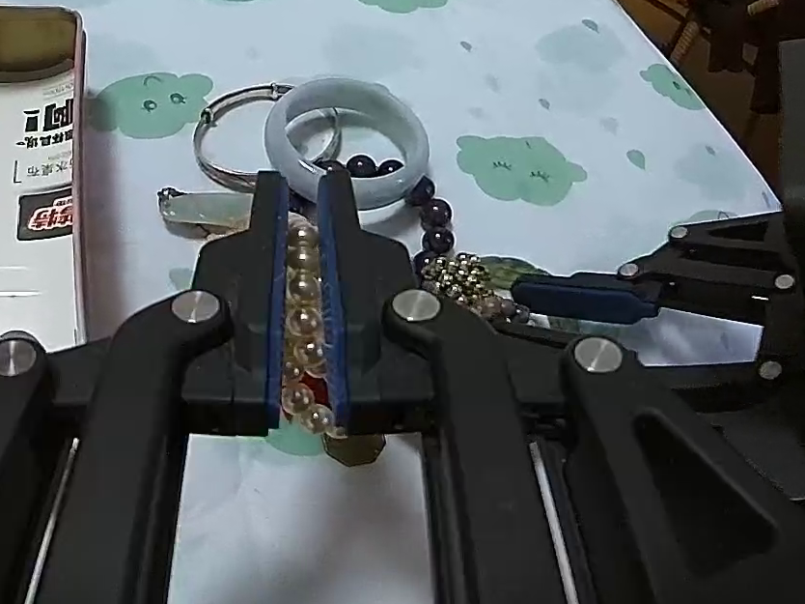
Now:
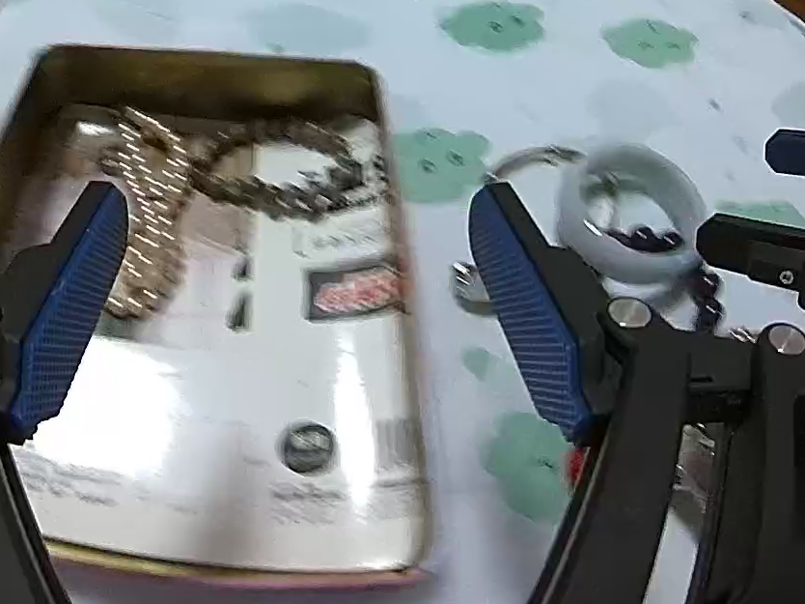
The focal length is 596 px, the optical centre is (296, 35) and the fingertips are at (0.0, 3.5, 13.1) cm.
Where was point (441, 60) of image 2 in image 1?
[179, 11]
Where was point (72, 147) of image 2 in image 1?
out of view
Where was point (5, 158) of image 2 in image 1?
out of view
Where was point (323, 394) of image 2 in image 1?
[27, 302]
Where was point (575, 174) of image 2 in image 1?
[284, 106]
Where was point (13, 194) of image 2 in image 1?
out of view
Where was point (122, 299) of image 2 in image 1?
out of view
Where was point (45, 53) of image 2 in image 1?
out of view
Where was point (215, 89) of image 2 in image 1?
out of view
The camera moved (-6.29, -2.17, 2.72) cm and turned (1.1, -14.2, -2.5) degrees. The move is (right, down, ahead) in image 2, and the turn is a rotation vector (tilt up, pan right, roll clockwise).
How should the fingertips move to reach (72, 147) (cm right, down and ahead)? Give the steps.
Same point in image 1: out of view, so can't triangulate
Depth by eye ≈ 25.4 cm
Right of the camera ≈ -10.2 cm
Down from the camera ≈ 5.1 cm
From the fingertips = (right, down, depth) - fingertips = (-10.2, 5.1, 25.4) - (0.0, 3.5, 13.1) = (-10.2, 1.6, 12.3) cm
Between the fingers? no
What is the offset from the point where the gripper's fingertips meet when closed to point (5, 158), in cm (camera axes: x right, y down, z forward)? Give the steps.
Same point in image 1: out of view, so can't triangulate
Depth by eye ≈ 20.7 cm
Right of the camera ≈ -11.2 cm
Down from the camera ≈ 4.7 cm
From the fingertips = (right, down, depth) - fingertips = (-11.2, 4.7, 20.7) - (0.0, 3.5, 13.1) = (-11.2, 1.2, 7.6) cm
Between the fingers? no
